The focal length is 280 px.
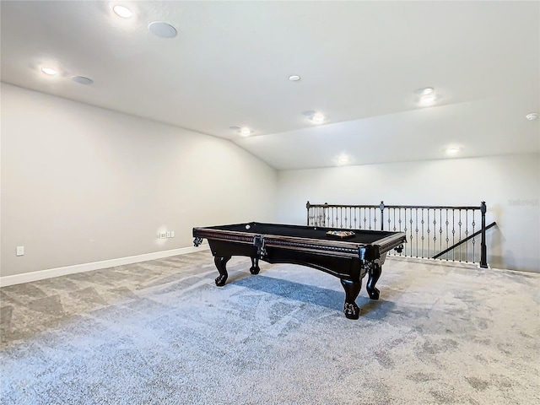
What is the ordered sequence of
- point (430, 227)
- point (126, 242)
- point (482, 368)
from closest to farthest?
1. point (482, 368)
2. point (126, 242)
3. point (430, 227)

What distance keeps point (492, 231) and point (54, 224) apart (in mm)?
7811

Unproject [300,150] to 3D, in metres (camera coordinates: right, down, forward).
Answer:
(0.75, -1.27, 6.91)

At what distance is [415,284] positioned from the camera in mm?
3596

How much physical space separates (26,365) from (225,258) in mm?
2021

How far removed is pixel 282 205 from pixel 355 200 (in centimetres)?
222

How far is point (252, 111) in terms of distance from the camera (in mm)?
4676

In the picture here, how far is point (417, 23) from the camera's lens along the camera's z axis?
7.50 feet

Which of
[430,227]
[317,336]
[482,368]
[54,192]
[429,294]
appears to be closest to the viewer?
[482,368]

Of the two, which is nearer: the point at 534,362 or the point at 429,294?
the point at 534,362

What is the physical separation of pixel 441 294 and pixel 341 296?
46.7 inches

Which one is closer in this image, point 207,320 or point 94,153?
point 207,320

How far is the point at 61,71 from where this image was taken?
3246 mm

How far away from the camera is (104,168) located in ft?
15.0

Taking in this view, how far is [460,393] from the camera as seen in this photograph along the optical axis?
155 centimetres

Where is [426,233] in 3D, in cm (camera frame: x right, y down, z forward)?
(363, 71, 655)

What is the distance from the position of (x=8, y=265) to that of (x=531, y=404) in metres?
5.24

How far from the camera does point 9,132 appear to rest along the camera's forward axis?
12.0 ft

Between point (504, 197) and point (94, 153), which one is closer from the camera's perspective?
point (94, 153)

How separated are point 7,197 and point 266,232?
3.38m

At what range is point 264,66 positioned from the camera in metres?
3.07

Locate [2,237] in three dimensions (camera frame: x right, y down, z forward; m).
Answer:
(-3.44, 0.45, 3.62)

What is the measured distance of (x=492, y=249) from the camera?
19.0ft
